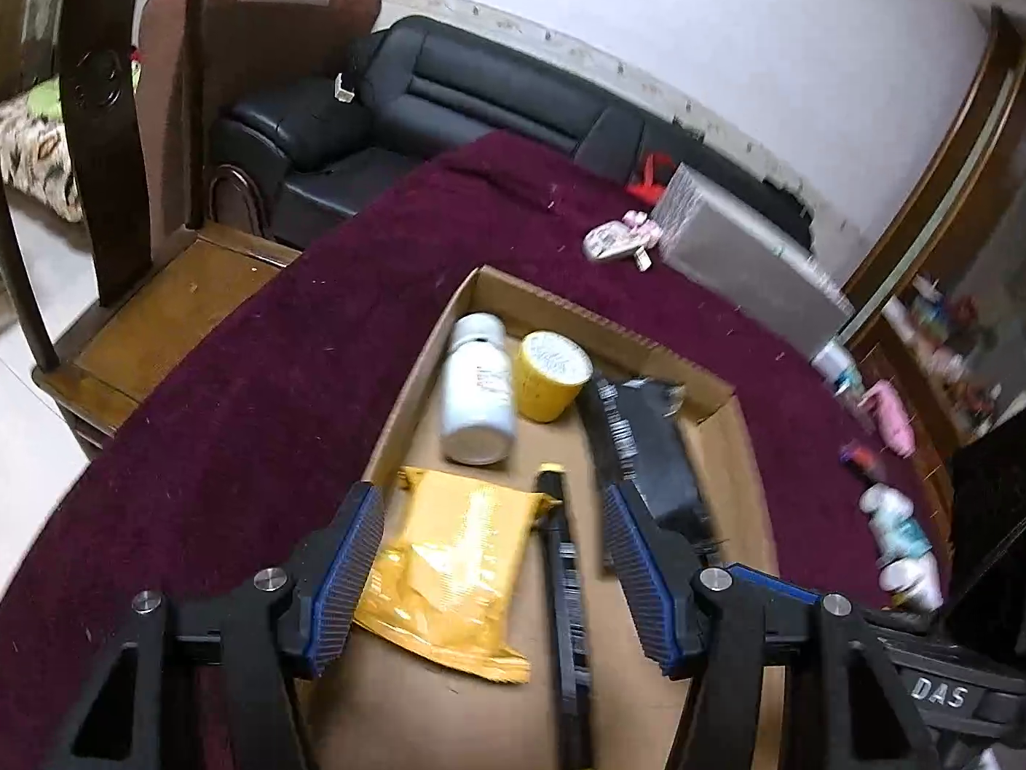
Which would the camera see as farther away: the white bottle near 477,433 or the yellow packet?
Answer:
The white bottle.
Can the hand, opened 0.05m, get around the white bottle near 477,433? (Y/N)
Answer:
Y.
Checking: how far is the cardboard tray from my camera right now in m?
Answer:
About 0.112m.
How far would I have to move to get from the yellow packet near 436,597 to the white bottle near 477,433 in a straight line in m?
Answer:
About 0.070m.
